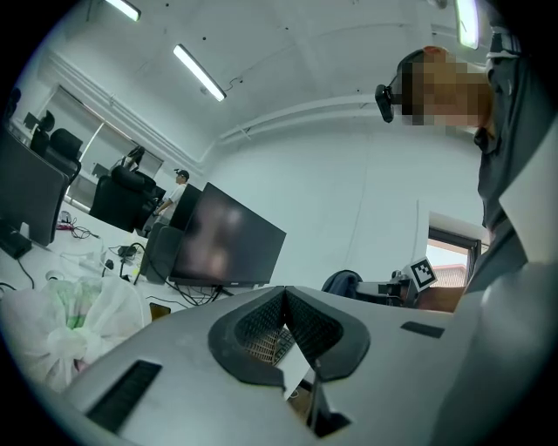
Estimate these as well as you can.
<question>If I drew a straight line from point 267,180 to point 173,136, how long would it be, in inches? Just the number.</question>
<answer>89.7</answer>
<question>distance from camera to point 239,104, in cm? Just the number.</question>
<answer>205.4</answer>
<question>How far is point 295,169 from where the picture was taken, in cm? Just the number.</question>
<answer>167.5</answer>
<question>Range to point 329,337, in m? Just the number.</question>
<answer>0.054</answer>
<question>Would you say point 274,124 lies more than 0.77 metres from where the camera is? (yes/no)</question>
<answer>Yes.</answer>
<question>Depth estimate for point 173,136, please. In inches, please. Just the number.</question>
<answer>76.6</answer>
